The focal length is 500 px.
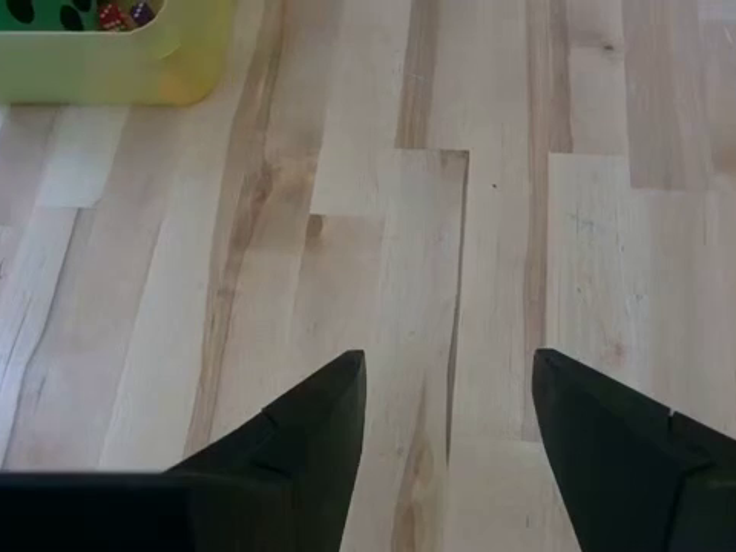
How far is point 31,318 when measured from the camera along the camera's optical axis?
11.54 inches

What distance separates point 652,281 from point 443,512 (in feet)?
0.496

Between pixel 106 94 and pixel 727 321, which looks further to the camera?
pixel 106 94

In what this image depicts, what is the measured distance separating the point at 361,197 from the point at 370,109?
2.30 inches

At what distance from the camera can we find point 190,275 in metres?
0.284

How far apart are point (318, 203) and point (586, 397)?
0.224m

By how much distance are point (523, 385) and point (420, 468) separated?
62mm

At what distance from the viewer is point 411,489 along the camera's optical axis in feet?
0.747

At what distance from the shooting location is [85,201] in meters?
0.313

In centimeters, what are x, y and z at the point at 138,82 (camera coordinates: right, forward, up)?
(-13.6, 30.8, 11.6)

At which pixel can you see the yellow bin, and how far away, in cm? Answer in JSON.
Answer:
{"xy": [98, 69], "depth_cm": 30.0}

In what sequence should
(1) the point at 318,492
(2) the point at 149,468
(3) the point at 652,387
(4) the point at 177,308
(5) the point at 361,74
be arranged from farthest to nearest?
(5) the point at 361,74 > (4) the point at 177,308 > (2) the point at 149,468 > (3) the point at 652,387 > (1) the point at 318,492

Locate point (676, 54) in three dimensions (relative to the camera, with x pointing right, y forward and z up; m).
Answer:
(0.180, 0.275, 0.129)

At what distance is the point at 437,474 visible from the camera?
228mm

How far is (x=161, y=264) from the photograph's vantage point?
29.0 cm

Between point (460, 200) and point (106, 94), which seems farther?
point (106, 94)

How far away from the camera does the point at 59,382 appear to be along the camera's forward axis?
0.910 ft

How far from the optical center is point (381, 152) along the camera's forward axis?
0.288 m
